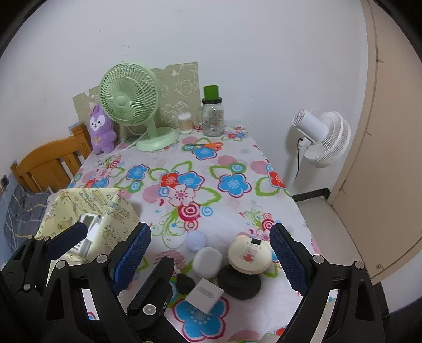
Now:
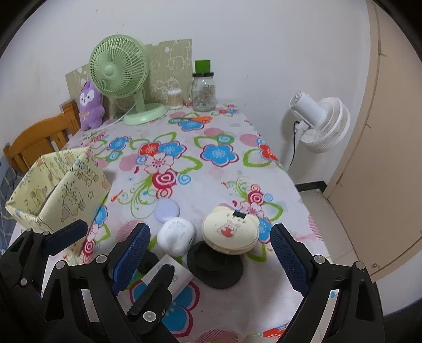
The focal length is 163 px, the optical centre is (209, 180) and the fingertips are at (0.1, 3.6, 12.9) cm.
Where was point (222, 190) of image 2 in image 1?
[240, 220]
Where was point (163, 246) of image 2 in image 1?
[198, 271]
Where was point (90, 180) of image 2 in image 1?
[124, 218]
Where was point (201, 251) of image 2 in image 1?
[228, 273]
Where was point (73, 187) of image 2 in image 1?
[112, 228]
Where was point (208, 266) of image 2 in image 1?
[235, 284]
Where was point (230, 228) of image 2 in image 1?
[250, 254]
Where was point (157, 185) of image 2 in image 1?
[184, 218]
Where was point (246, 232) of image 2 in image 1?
[262, 256]
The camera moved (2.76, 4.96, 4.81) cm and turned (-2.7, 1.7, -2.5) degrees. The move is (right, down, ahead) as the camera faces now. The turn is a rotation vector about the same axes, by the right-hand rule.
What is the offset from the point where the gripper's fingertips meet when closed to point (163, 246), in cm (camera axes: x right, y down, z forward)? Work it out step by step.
In image 1: (198, 271)
Lens distortion: too large to triangulate
Estimated depth ≈ 18.3 cm
Right of the camera ≈ -5.7 cm
Down from the camera ≈ 8.0 cm
From the fingertips = (right, down, depth) − fingertips = (-5.7, 8.0, 18.3) − (0.1, 3.6, 12.9) = (-5.8, 4.4, 5.4) cm
If I closed now, would that point be between the fingertips? no
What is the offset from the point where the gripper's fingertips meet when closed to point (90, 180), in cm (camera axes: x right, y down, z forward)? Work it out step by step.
In image 1: (124, 218)
Lens distortion: too large to triangulate
Estimated depth ≈ 21.3 cm
Right of the camera ≈ -19.3 cm
Down from the camera ≈ -0.1 cm
From the fingertips = (right, down, depth) − fingertips = (-19.3, -0.1, 21.3) − (0.1, 3.6, 12.9) = (-19.4, -3.7, 8.4) cm
If I closed now, would that point be between the fingertips? no
